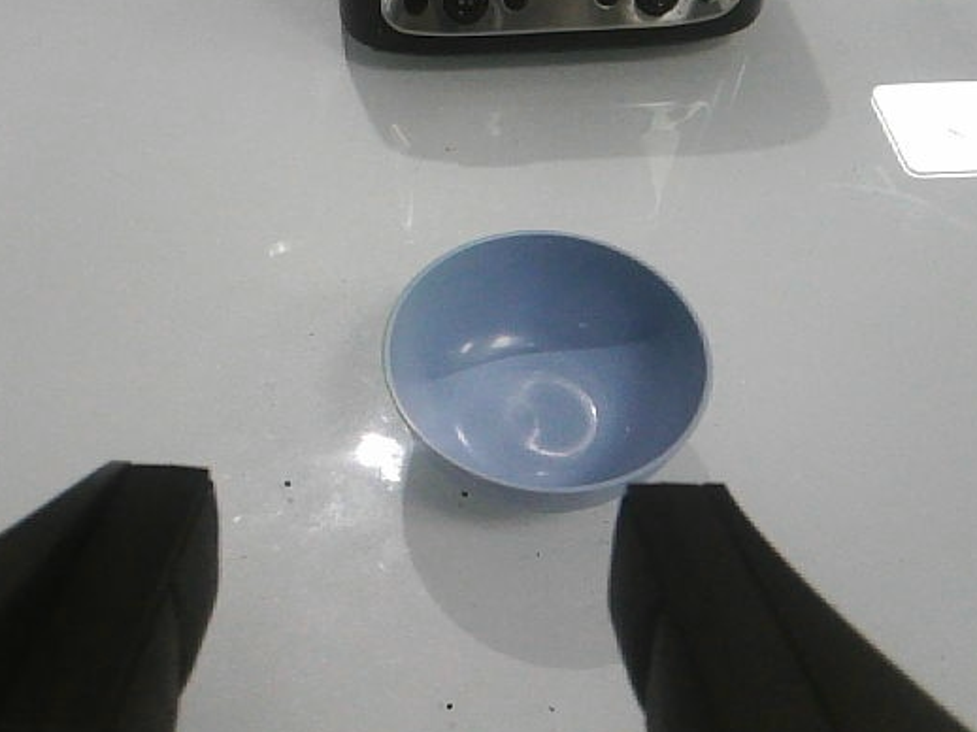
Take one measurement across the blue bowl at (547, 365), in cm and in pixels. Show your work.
Real size ≈ 13.2 cm
Edge pixels: (385, 364), (708, 364)
Size in the image = 708 − 385 = 323 px
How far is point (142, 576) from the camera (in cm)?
9.3
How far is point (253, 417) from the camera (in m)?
0.43
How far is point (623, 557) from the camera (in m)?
0.11
